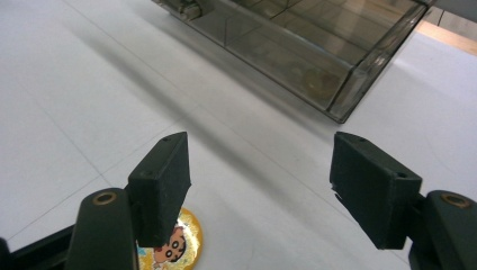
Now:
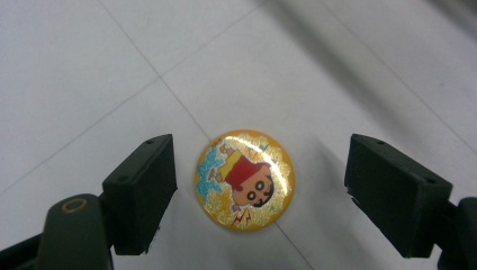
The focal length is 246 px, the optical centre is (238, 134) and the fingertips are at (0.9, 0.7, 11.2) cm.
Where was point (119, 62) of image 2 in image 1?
[68, 167]
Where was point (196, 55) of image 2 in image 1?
[130, 157]
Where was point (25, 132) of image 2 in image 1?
out of view
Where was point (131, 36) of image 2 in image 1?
[80, 148]
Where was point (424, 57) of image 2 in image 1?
[284, 145]
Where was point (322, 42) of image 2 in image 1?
[218, 141]
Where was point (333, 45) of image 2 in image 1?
[225, 142]
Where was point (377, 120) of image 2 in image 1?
[260, 188]
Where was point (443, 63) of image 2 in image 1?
[296, 147]
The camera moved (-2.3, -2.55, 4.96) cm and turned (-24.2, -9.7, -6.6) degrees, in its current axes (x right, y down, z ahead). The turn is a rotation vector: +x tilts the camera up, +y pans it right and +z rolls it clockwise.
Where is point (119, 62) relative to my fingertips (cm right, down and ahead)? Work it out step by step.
In image 1: (68, 167)
Lens distortion: small
Corrected for the turn = (68, 167) rotated by (24.2, 9.7, 6.6) degrees = (121, 46)
Parallax in y = 46 − 62 = -16 px
Pixels from centre = 46 − 134 = -88 px
Depth = (focal length × move down − pixels from centre × move ahead) ÷ parallax = (246 × (-2.55) − (-88) × 4.96) ÷ (-16) = (-627.3 − (-436.48)) ÷ (-16) = -190.82 ÷ (-16) = 11.9 cm
Right of the camera = (x − centre x) × depth ÷ focal length = (119 − 238) × 11.9 ÷ 246 = -5.8 cm
Down from the camera = (y − centre y) × depth ÷ focal length = (62 − 134) × 11.9 ÷ 246 = -3.5 cm
From the fingertips = (right, down, depth) − fingertips = (-5.8, -3.5, 11.9) − (0.9, 0.7, 11.2) = (-6.7, -4.2, 0.7) cm
Between the fingers? no
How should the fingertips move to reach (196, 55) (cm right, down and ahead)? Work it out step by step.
In image 1: (130, 157)
Lens distortion: small
Corrected for the turn = (130, 157) rotated by (24.2, 9.7, 6.6) degrees = (176, 41)
Parallax in x = 176 − 196 = -20 px
Pixels from centre = 176 − 238 = -62 px
Depth = (focal length × move right − pixels from centre × move ahead) ÷ parallax = (246 × (-2.3) − (-62) × 4.96) ÷ (-20) = (-565.8 − (-307.52)) ÷ (-20) = -258.28 ÷ (-20) = 12.9 cm
Right of the camera = (x − centre x) × depth ÷ focal length = (196 − 238) × 12.9 ÷ 246 = -2.2 cm
Down from the camera = (y − centre y) × depth ÷ focal length = (55 − 134) × 12.9 ÷ 246 = -4.1 cm
From the fingertips = (right, down, depth) − fingertips = (-2.2, -4.1, 12.9) − (0.9, 0.7, 11.2) = (-3.1, -4.8, 1.7) cm
Between the fingers? no
